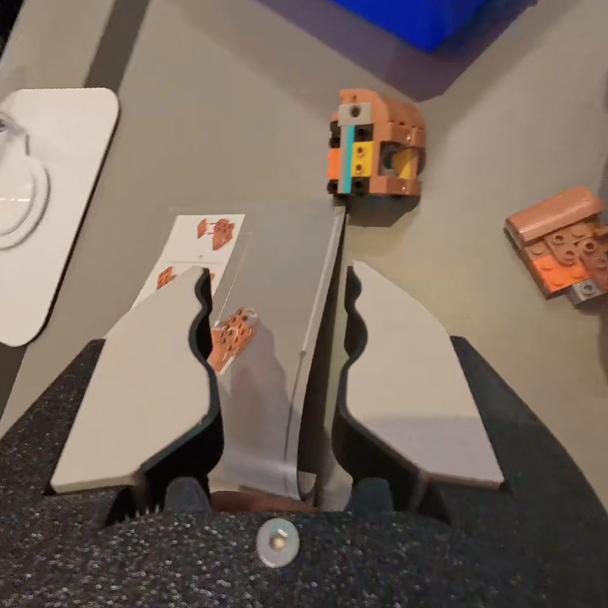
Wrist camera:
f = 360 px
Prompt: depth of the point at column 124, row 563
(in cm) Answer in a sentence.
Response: The camera is separated from the point at column 124, row 563 by 4.7 cm.

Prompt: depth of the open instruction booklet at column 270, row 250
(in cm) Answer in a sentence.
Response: The camera is separated from the open instruction booklet at column 270, row 250 by 21.2 cm.

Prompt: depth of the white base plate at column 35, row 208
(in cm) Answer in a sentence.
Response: The camera is separated from the white base plate at column 35, row 208 by 28.8 cm.

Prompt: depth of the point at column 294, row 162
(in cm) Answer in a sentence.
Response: The camera is separated from the point at column 294, row 162 by 23.3 cm.

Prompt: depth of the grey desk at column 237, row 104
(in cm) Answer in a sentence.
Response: The camera is separated from the grey desk at column 237, row 104 by 25.6 cm.

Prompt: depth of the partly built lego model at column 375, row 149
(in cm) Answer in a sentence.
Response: The camera is separated from the partly built lego model at column 375, row 149 by 17.6 cm.

